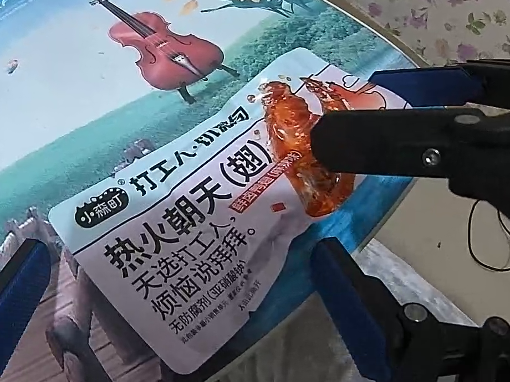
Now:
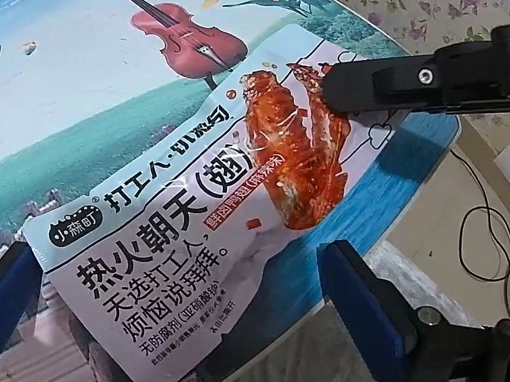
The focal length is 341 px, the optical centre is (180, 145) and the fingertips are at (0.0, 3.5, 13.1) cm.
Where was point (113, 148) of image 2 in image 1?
[88, 164]
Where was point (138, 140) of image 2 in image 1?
[111, 156]
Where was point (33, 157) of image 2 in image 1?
[15, 175]
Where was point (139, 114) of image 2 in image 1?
[115, 128]
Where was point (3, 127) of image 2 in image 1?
out of view
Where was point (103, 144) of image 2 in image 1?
[80, 160]
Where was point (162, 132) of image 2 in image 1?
[135, 147]
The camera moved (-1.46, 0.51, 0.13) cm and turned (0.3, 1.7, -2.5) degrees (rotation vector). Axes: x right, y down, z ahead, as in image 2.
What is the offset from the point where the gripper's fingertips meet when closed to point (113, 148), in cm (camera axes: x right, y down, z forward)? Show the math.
In image 1: (88, 164)
Lens distortion: small
Corrected for the turn = (88, 164) rotated by (-0.3, -1.7, 2.5) degrees = (76, 162)
Shift in x = 76 - 113 = -37 px
Pixels from centre = 76 - 180 = -104 px
Depth = (focal length * move right - pixels from centre * move ahead) / shift = (341 * (-1.46) - (-104) * 0.13) / (-37) = (-497.86 - (-13.52)) / (-37) = -484.34 / (-37) = 13.1 cm
Right of the camera = (x - centre x) * depth / focal length = (113 - 180) * 13.1 / 341 = -2.6 cm
Down from the camera = (y - centre y) * depth / focal length = (148 - 145) * 13.1 / 341 = 0.1 cm
From the fingertips = (right, down, depth) - fingertips = (-2.6, 0.1, 13.1) - (0.0, 3.5, 13.1) = (-2.6, -3.4, 0.0) cm
Between the fingers? no
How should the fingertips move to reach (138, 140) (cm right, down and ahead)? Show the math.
In image 1: (111, 156)
Lens distortion: small
Corrected for the turn = (111, 156) rotated by (-0.3, -1.7, 2.5) degrees = (100, 155)
Shift in x = 100 - 138 = -38 px
Pixels from centre = 100 - 180 = -80 px
Depth = (focal length * move right - pixels from centre * move ahead) / shift = (341 * (-1.46) - (-80) * 0.13) / (-38) = (-497.86 - (-10.4)) / (-38) = -487.46 / (-38) = 12.8 cm
Right of the camera = (x - centre x) * depth / focal length = (138 - 180) * 12.8 / 341 = -1.6 cm
Down from the camera = (y - centre y) * depth / focal length = (140 - 145) * 12.8 / 341 = -0.2 cm
From the fingertips = (right, down, depth) - fingertips = (-1.6, -0.2, 12.8) - (0.0, 3.5, 13.1) = (-1.6, -3.7, -0.3) cm
Between the fingers? no
